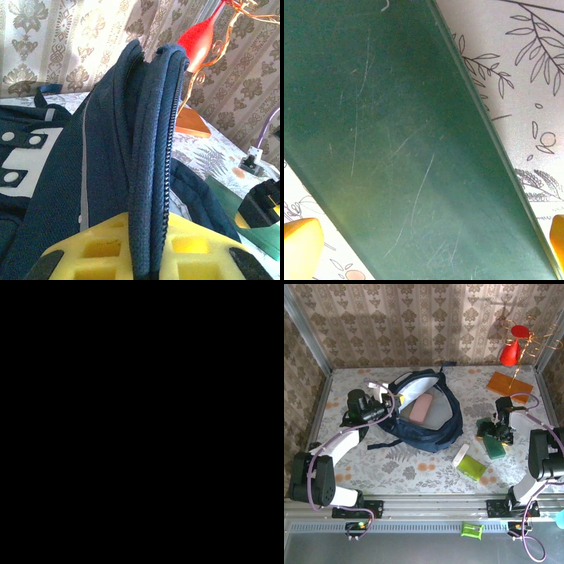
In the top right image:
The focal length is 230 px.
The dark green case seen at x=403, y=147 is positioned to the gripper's left.
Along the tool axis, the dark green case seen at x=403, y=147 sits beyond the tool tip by 1.4 cm.
